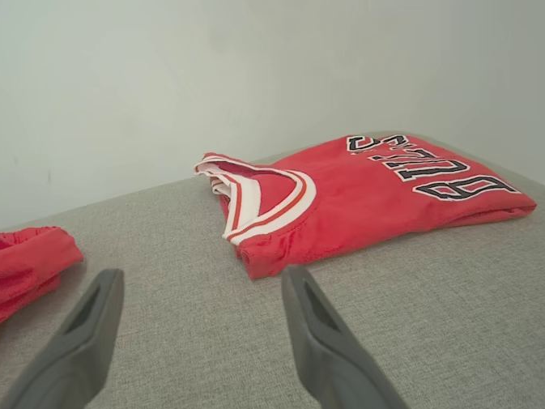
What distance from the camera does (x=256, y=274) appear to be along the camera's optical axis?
0.834ft

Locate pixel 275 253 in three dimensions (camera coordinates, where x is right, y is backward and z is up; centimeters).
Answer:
(0.2, -25.1, -3.0)

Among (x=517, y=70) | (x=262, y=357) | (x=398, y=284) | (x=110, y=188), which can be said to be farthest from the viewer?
(x=517, y=70)

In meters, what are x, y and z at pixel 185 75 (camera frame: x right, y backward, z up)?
(-0.124, -0.577, 0.179)

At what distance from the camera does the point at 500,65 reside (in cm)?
69.9

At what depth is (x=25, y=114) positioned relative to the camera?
1.740 feet

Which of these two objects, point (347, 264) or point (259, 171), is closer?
point (347, 264)

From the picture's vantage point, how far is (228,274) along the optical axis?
0.878 ft

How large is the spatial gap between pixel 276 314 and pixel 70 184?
1.563 feet

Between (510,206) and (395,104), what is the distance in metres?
0.409

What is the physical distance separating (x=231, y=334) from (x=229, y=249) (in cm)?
8.8

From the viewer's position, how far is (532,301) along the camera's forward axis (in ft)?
0.751

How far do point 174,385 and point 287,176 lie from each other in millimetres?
197

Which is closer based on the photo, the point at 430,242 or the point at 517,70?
the point at 430,242

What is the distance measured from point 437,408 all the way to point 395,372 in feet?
0.080

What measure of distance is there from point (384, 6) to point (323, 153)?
33.0 centimetres

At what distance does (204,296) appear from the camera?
249 mm

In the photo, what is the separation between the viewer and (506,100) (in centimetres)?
72.5

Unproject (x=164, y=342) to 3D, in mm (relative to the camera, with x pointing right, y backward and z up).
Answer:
(-62, -216, -79)

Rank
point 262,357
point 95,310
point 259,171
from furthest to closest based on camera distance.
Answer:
point 259,171
point 262,357
point 95,310

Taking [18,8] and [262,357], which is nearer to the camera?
[262,357]

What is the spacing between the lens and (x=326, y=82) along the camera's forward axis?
0.637 m

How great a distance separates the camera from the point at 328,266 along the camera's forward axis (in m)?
0.264
